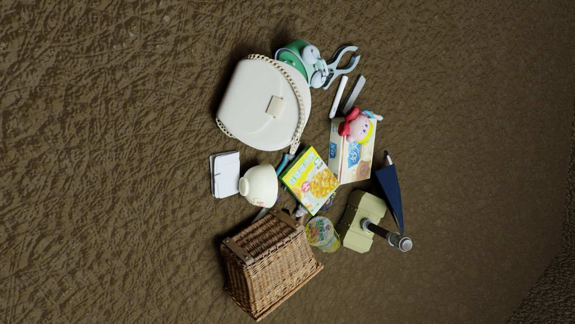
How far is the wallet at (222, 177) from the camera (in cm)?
105.5
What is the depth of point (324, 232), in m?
1.262
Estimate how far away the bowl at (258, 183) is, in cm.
107.5
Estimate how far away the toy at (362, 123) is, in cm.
122.4
